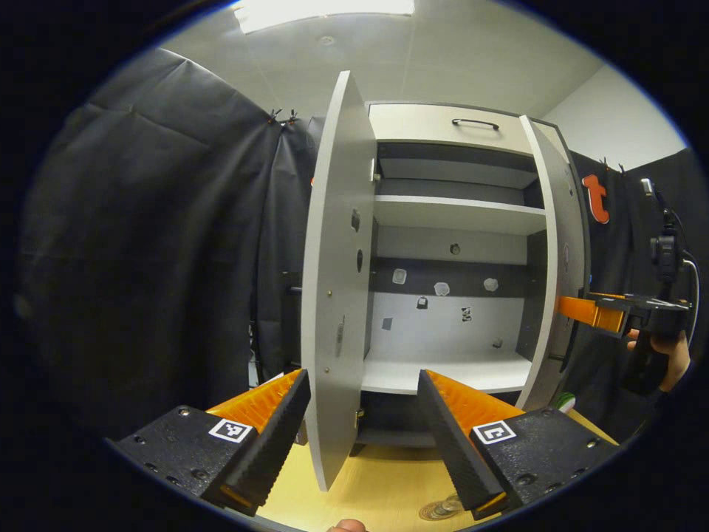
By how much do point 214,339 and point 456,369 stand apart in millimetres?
680

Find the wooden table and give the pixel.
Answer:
(375, 495)

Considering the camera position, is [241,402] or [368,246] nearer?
[241,402]

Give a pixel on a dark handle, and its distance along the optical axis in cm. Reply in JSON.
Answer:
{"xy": [475, 123], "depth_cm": 38.6}

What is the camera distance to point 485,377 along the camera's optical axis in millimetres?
432

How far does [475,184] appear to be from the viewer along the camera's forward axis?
61.5cm

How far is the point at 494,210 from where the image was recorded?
0.427 m

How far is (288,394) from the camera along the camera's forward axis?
0.363 feet

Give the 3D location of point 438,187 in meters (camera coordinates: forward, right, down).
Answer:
(0.651, 0.253, -0.274)

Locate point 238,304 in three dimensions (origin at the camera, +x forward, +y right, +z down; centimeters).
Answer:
(66.1, -36.1, 13.2)

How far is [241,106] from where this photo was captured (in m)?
0.553

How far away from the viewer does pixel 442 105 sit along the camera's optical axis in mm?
408

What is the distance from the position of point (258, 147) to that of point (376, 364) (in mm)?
894

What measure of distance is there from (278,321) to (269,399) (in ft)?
2.338

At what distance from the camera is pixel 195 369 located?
494 millimetres

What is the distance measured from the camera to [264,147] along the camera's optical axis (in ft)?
2.467

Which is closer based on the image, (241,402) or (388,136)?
(241,402)

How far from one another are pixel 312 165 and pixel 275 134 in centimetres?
27.4

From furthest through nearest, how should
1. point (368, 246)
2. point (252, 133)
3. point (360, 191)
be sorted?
point (252, 133) > point (368, 246) > point (360, 191)
